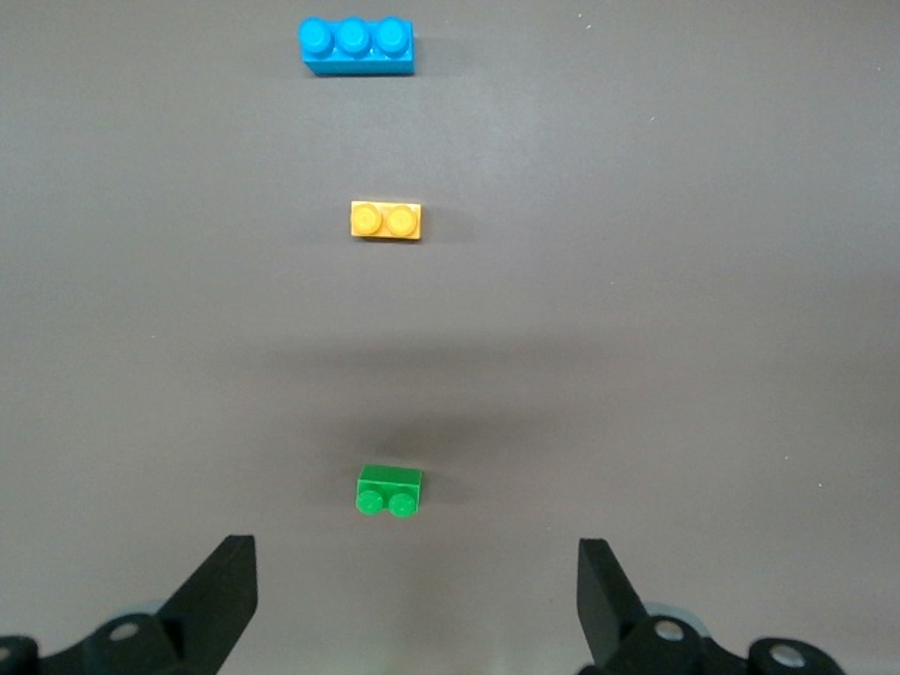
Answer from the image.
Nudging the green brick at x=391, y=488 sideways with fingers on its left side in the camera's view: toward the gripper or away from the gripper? toward the gripper
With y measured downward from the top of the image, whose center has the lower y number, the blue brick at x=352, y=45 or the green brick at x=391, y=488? the blue brick
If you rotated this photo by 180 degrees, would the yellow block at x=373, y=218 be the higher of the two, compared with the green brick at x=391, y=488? no
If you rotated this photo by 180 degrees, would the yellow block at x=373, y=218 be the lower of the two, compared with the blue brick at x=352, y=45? no
